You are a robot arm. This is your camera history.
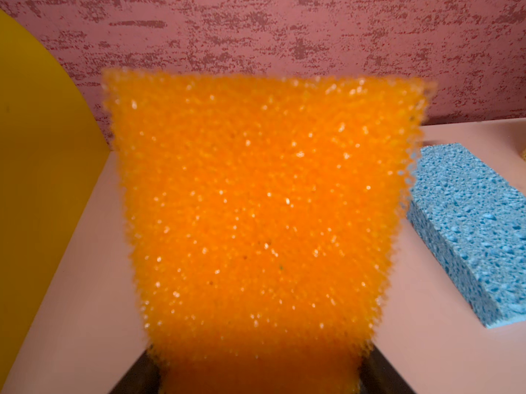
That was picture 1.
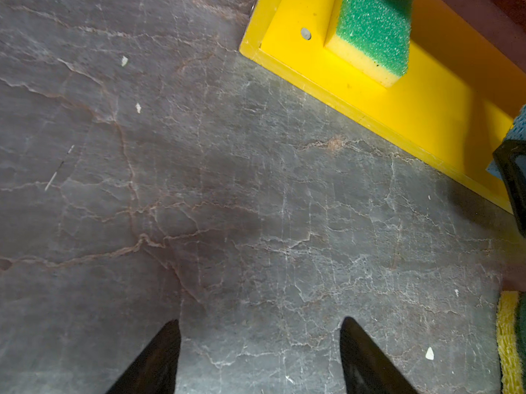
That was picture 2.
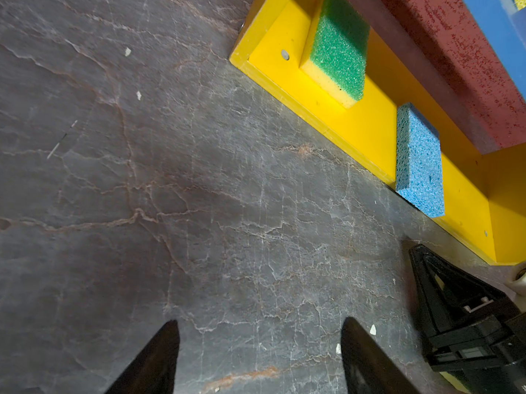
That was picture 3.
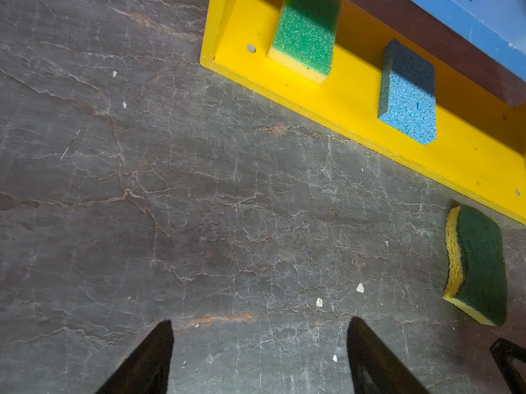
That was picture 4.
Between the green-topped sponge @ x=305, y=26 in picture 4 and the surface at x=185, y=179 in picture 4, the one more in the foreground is the surface at x=185, y=179 in picture 4.
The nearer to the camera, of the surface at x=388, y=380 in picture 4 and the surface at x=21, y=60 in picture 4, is the surface at x=388, y=380 in picture 4.
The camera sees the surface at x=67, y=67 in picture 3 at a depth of 141 millimeters.
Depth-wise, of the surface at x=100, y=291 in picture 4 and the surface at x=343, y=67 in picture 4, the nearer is the surface at x=100, y=291 in picture 4.
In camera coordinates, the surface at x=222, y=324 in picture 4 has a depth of 194 millimeters.
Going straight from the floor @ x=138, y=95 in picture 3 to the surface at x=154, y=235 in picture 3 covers 85 millimeters.
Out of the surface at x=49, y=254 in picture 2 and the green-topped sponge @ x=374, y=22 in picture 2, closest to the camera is the surface at x=49, y=254 in picture 2.
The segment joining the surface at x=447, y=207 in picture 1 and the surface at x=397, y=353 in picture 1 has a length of 92 millimeters.
